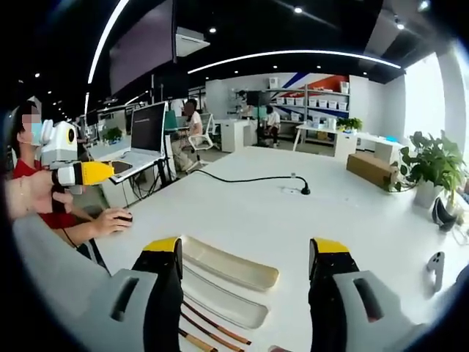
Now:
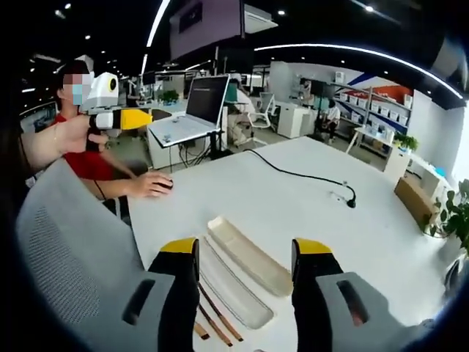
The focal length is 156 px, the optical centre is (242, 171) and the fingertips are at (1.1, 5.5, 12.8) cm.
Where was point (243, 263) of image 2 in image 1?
[218, 271]
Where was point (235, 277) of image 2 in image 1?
[216, 286]
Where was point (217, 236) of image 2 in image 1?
[186, 254]
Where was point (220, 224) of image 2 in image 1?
[185, 242]
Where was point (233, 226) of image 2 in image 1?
[198, 240]
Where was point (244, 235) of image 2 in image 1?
[211, 246]
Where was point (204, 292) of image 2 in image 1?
[193, 308]
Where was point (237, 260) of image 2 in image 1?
[211, 270]
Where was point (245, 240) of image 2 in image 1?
[214, 250]
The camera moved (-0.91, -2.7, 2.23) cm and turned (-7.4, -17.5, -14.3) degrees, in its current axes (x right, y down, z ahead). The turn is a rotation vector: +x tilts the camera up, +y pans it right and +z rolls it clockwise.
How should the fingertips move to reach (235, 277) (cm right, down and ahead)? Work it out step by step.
Same point in image 1: (216, 286)
Lens distortion: large, but it mostly cancels out here
With the camera's turn undone = (216, 286) rotated by (7.4, 17.5, 14.3) degrees = (241, 252)
Disparity in y = 252 - 277 = -25 px
Pixels from centre = 252 - 171 = 81 px
Depth = (focal length × move down - pixels from centre × move ahead) / disparity = (156 × (-2.7) - 81 × 2.23) / (-25) = (-421.2 - 180.63) / (-25) = -601.83 / (-25) = 24.1 cm
Right of the camera ≈ -1.3 cm
Down from the camera ≈ 19.8 cm
From the fingertips = (right, down, depth) - fingertips = (-1.3, 19.8, 24.1) - (1.1, 5.5, 12.8) = (-2.4, 14.3, 11.3) cm
Between the fingers? no
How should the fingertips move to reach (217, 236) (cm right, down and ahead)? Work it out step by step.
Same point in image 1: (186, 254)
Lens distortion: too large to triangulate
Depth by eye ≈ 32.9 cm
Right of the camera ≈ -5.8 cm
Down from the camera ≈ 14.8 cm
From the fingertips = (right, down, depth) - fingertips = (-5.8, 14.8, 32.9) - (1.1, 5.5, 12.8) = (-6.9, 9.3, 20.1) cm
Between the fingers? no
